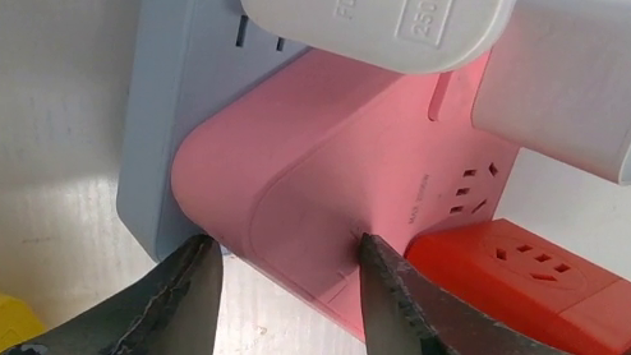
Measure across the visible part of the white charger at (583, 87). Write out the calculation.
Real size ≈ 4.1 cm
Endpoints: (555, 159), (619, 0)
Size in the image = √((619 - 555)² + (159 - 0)²) = 171 px
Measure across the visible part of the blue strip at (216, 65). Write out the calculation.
Real size ≈ 3.5 cm
Endpoints: (135, 55), (273, 73)
Size in the image = √((273 - 135)² + (73 - 55)²) = 139 px
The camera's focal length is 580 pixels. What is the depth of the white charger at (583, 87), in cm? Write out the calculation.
Distance from the camera = focal length × real size / size in the image = 580 × 4.1 / 171 = 13.9 cm
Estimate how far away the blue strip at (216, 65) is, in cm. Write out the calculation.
Distance from the camera = focal length × real size / size in the image = 580 × 3.5 / 139 = 14.6 cm
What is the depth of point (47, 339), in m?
0.084
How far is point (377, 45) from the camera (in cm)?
11.6
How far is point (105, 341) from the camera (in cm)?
8.2
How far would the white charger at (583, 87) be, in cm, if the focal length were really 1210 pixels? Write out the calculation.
Distance from the camera = focal length × real size / size in the image = 1210 × 4.1 / 171 = 29.0 cm
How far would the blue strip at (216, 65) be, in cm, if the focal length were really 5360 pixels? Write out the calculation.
Distance from the camera = focal length × real size / size in the image = 5360 × 3.5 / 139 = 135.0 cm
